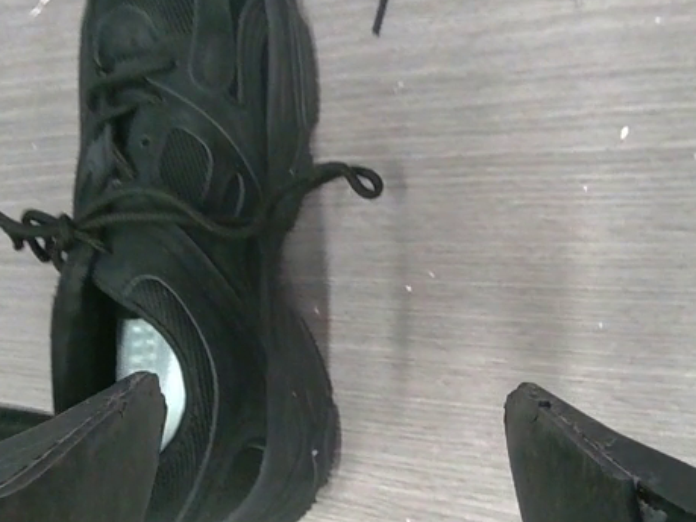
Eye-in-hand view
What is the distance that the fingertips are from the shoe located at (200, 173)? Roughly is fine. 5 in
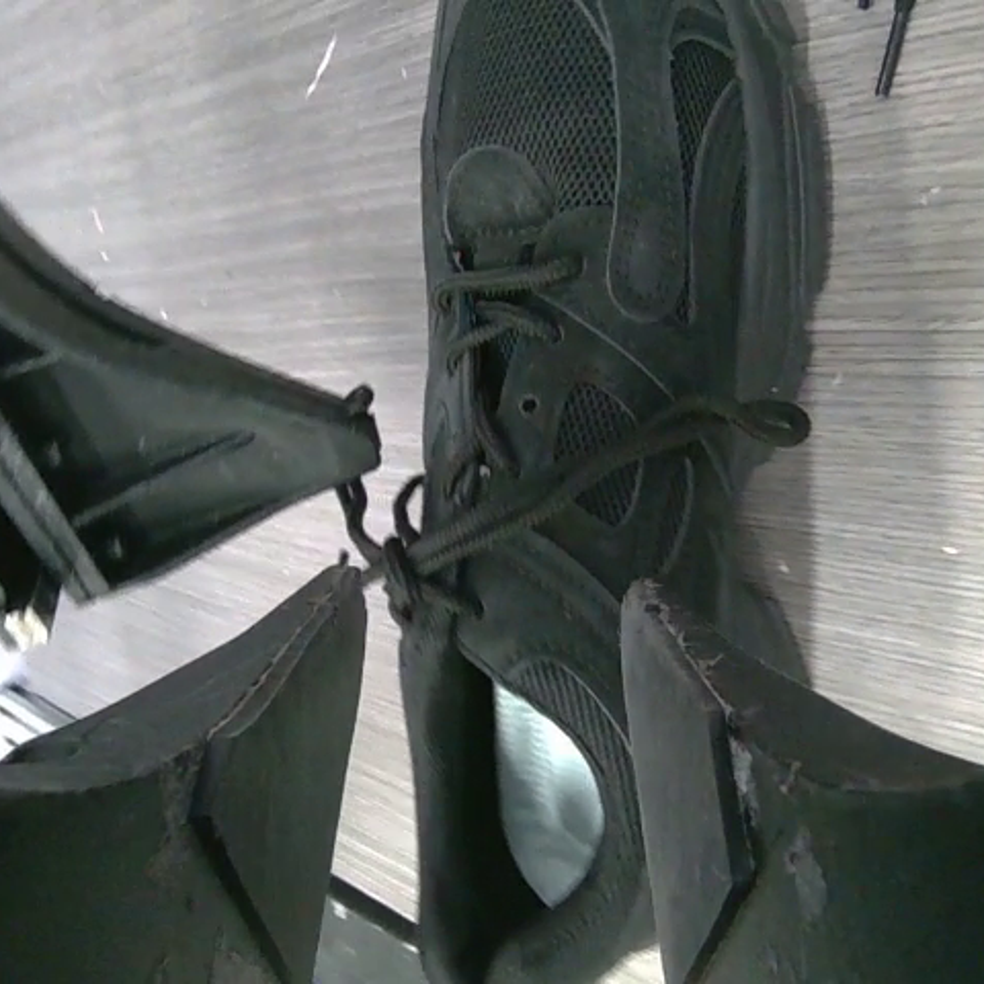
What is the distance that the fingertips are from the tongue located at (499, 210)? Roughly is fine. 4 in
